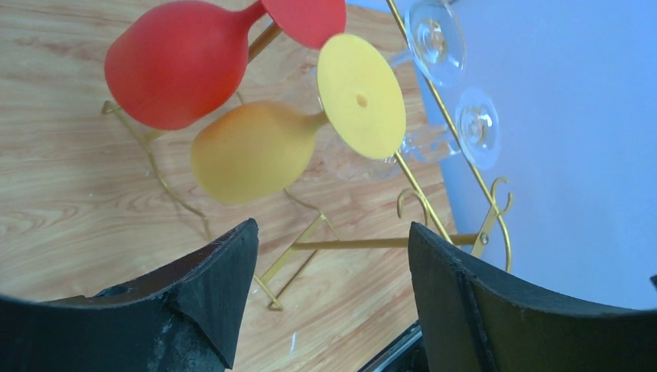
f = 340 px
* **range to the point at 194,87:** 22.8 cm
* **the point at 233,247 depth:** 11.1 cm
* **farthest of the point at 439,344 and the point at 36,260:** the point at 36,260
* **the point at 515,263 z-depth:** 82.3 cm
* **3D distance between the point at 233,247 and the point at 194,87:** 15.9 cm
